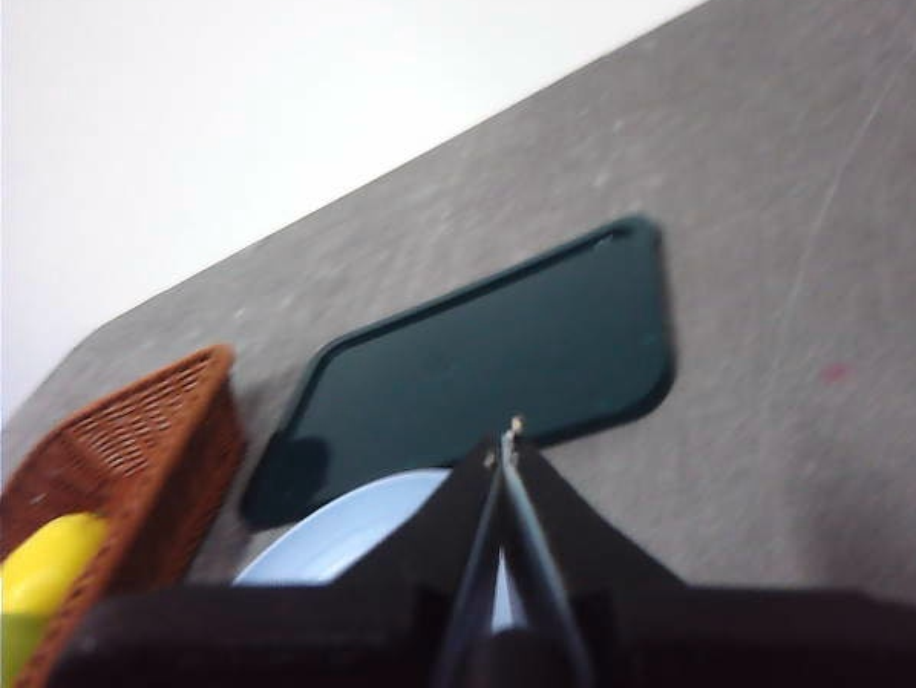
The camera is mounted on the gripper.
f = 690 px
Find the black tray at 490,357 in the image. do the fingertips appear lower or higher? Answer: In the image, the fingertips appear lower than the black tray at 490,357.
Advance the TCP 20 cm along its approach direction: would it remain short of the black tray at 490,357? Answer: yes
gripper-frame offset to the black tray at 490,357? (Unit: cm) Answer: Measured from the fingertips in the end effector's frame, the black tray at 490,357 lies 0.7 cm left, 8.8 cm down and 24.8 cm forward.
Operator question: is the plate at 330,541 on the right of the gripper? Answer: no
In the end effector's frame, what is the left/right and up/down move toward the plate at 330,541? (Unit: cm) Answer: To center the plate at 330,541 on the tool axis, the gripper moves 7.5 cm left and 12.5 cm down.
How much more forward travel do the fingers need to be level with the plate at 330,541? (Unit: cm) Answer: Along the gripper's pointing direction, the plate at 330,541 lies ahead of the fingertips by 13.9 cm.
